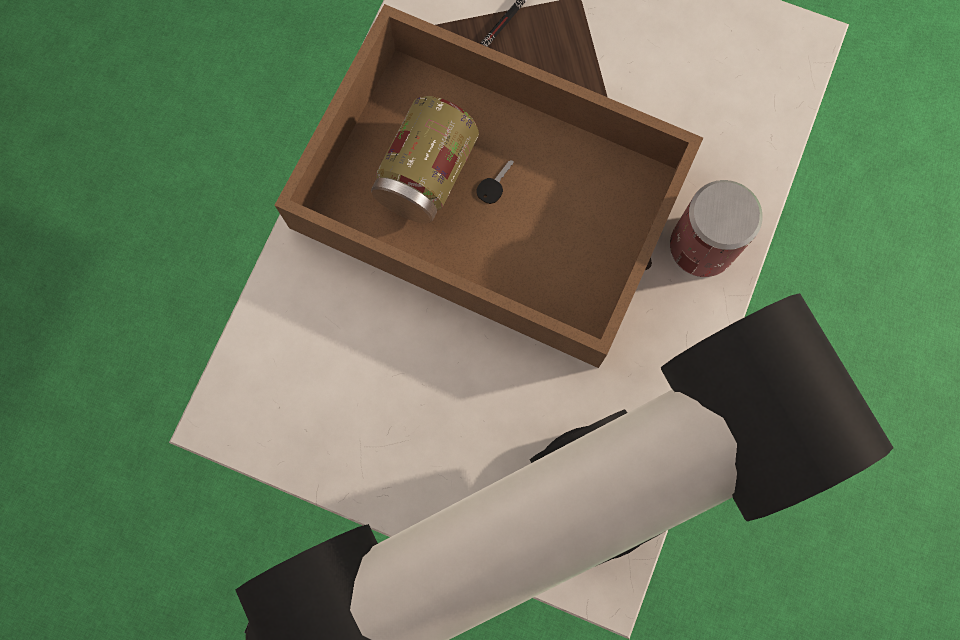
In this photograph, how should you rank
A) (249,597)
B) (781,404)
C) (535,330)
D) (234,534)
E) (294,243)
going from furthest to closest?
1. (234,534)
2. (294,243)
3. (535,330)
4. (249,597)
5. (781,404)

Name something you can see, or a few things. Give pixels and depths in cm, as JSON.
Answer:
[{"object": "key", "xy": [492, 186], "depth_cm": 105.3}, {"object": "jar", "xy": [425, 159], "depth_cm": 98.0}]

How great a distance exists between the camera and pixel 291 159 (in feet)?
6.473

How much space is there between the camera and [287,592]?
61.4 centimetres

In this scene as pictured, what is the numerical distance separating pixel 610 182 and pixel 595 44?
0.175 m

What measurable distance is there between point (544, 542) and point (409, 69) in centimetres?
67.3

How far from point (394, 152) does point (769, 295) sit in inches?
44.94

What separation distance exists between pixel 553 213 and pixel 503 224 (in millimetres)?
58

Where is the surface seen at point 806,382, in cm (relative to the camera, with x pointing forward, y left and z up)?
(56.2, -19.7, -3.8)

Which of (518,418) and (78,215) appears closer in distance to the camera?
(518,418)

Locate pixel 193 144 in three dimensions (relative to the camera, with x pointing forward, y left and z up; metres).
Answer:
(1.983, 0.611, 0.374)

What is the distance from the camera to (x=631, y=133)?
3.373 ft

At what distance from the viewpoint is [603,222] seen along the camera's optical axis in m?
1.046

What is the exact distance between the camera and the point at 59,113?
2002mm

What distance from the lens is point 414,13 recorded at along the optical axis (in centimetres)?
111.1

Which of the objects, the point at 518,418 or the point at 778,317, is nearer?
the point at 778,317

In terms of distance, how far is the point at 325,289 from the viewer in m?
1.034

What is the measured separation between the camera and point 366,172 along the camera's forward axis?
1062 millimetres
